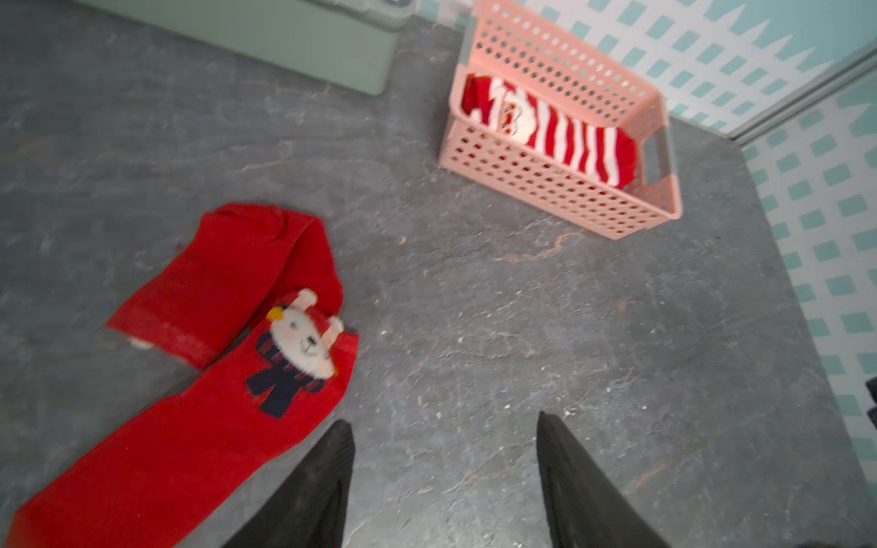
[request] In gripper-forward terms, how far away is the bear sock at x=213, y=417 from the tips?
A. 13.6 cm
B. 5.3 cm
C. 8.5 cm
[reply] C.
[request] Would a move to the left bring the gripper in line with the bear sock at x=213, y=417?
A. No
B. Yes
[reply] B.
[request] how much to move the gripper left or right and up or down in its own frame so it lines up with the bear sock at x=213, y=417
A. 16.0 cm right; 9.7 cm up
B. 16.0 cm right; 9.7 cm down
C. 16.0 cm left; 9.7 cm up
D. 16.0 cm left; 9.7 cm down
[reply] D.
